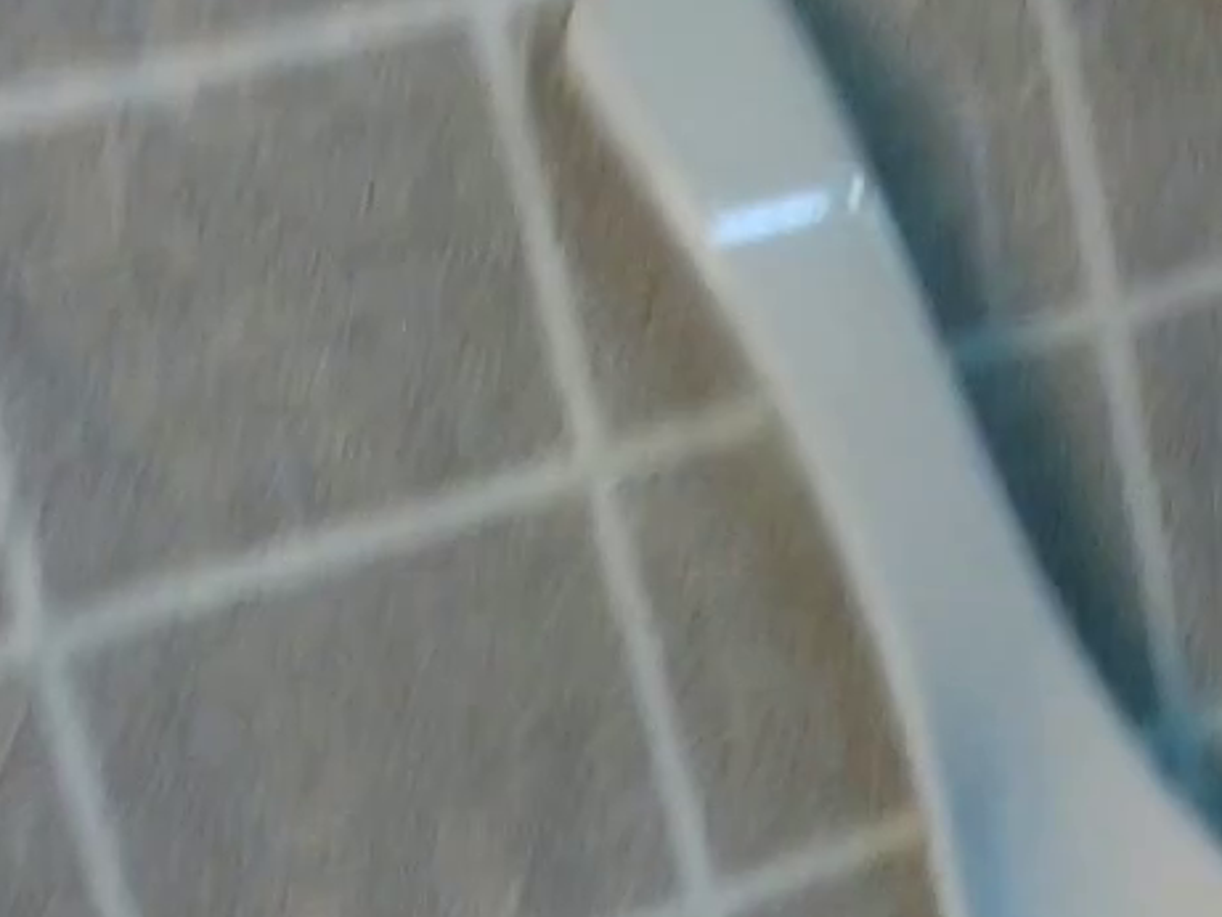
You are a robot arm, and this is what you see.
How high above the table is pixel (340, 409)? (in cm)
It's 0.0 cm up.
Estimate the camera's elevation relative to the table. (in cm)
The camera is at 19.7 cm.
